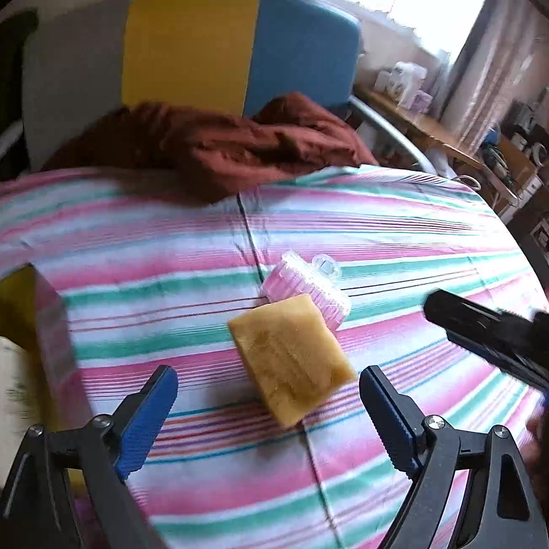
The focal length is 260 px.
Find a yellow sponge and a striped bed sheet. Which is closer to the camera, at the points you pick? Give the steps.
Yellow sponge: at (294, 359), depth ≈ 14.4 cm
Striped bed sheet: at (148, 275), depth ≈ 19.7 cm
Depths: 14.4 < 19.7
Answer: yellow sponge
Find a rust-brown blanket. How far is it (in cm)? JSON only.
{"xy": [221, 155], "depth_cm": 23.7}
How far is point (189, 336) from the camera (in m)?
0.179
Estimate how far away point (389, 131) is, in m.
0.589
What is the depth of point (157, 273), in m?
0.200
